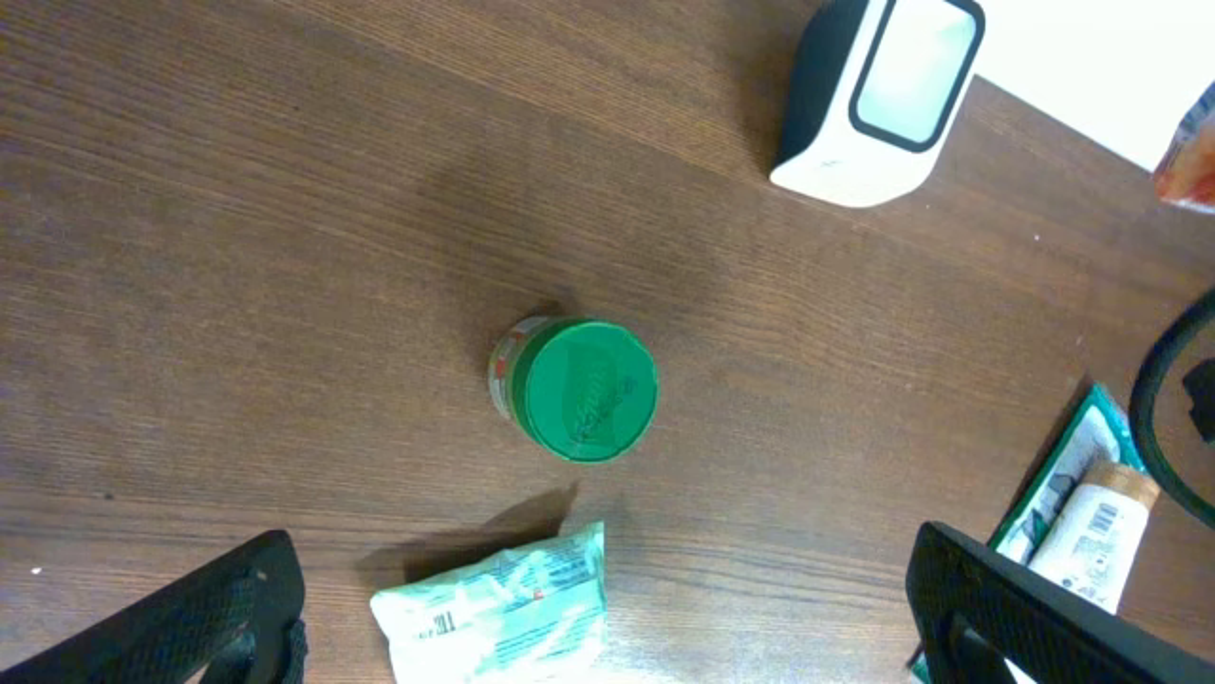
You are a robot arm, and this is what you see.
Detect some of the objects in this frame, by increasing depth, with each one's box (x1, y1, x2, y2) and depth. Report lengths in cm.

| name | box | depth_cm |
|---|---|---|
| jar with green lid | [488, 315, 659, 464] | 27.9 |
| white teal plastic packet | [370, 522, 606, 684] | 32.8 |
| white black digital device | [771, 0, 985, 207] | 34.9 |
| white tube | [1029, 462, 1160, 614] | 49.7 |
| green white package | [911, 386, 1147, 684] | 54.4 |

